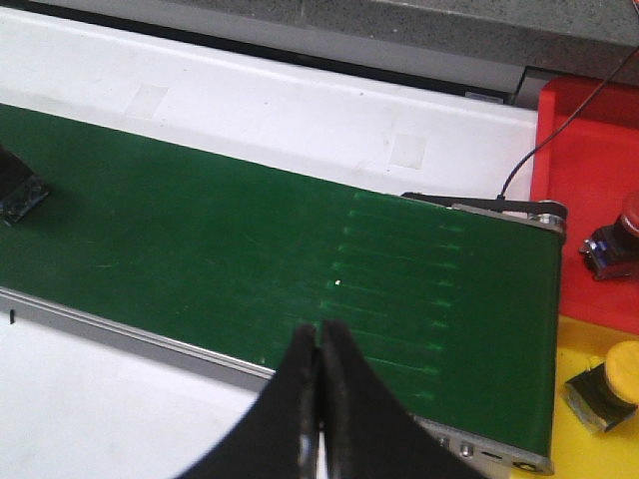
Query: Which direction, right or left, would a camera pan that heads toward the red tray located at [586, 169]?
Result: right
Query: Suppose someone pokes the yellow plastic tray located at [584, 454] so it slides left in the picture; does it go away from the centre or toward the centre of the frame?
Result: toward the centre
